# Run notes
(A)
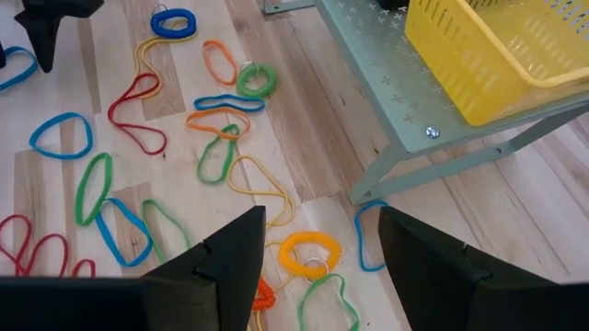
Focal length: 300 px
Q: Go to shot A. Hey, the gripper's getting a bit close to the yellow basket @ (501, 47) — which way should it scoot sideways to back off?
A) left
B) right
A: A) left
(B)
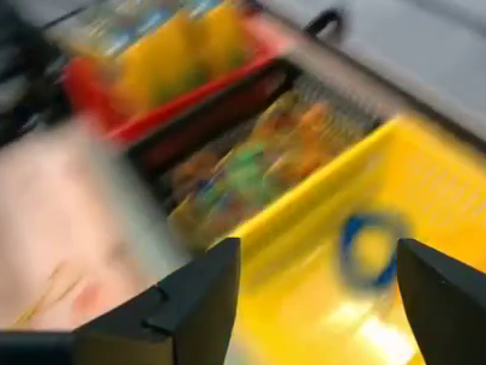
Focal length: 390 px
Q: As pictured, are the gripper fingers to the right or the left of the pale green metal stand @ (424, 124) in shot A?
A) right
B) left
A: B) left
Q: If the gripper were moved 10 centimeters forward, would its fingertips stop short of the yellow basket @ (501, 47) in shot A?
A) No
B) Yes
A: A) No
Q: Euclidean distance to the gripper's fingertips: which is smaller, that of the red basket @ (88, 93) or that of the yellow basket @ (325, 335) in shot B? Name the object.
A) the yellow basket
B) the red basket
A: A) the yellow basket
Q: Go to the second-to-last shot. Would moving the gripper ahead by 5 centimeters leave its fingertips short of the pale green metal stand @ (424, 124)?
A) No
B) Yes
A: B) Yes
